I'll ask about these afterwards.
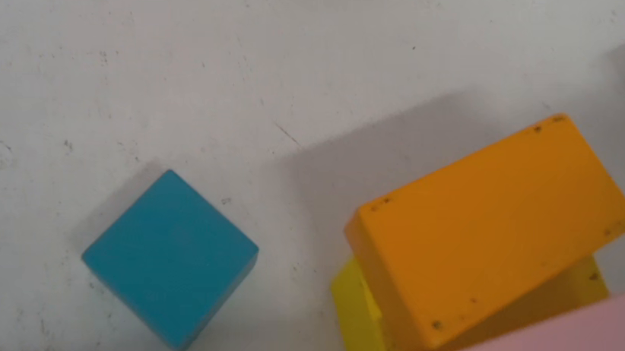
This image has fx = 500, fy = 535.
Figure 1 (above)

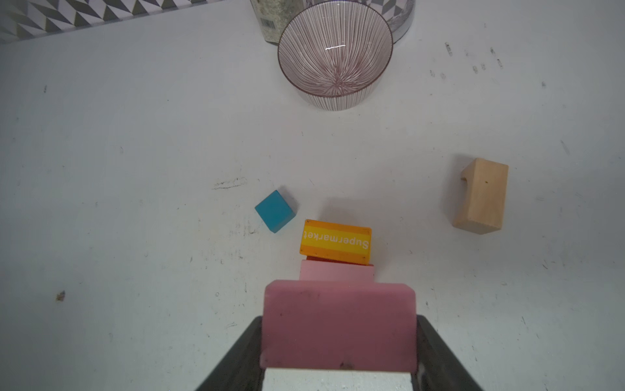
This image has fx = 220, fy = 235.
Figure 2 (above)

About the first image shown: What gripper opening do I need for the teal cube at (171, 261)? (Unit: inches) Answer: 1.2
